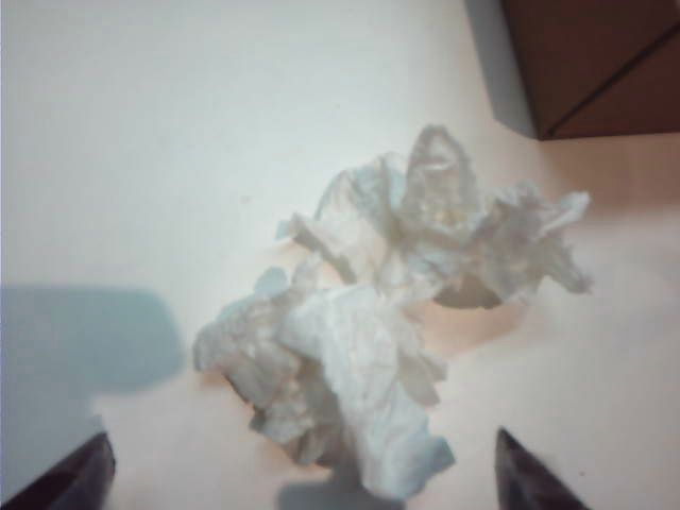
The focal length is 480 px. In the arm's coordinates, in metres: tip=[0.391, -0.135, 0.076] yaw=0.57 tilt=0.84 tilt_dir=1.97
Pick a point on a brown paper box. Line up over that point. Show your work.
Brown paper box: pixel (598, 58)
Where the gripper would land: (291, 442)
Error right in the picture ~ 0.083 m
Error up in the picture ~ 0.109 m
Picture right, in the arm's axes = (cos(yaw), sin(yaw)) = (cos(0.57), sin(0.57)) = (0.842, 0.540)
Picture up, in the arm's axes = (-sin(yaw), cos(yaw)) = (-0.540, 0.842)
Move = error right * picture right + error up * picture up = 0.083 * (0.842, 0.540) + 0.109 * (-0.540, 0.842) = (0.011, 0.137) m
New position = tip + move = (0.391, -0.135) + (0.011, 0.137) = (0.402, 0.002) m
Distance to move = sqrt(0.011**2 + 0.137**2) = 0.137 m
Lined up to begin with (within 0.02 m)? 0.137 >= 0.02, so no
